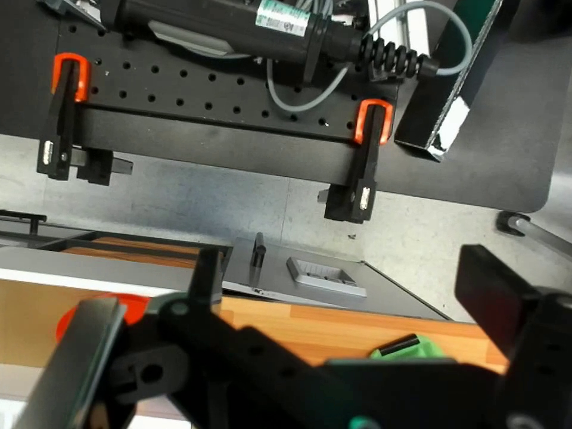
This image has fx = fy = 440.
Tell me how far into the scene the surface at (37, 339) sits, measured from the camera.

roughly 63.8 centimeters

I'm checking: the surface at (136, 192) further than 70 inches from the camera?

nope

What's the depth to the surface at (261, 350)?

roughly 9.1 centimeters

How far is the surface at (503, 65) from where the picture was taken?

roughly 41.5 centimeters

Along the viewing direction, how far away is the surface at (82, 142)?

roughly 40.7 centimeters

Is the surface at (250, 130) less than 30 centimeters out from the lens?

nope

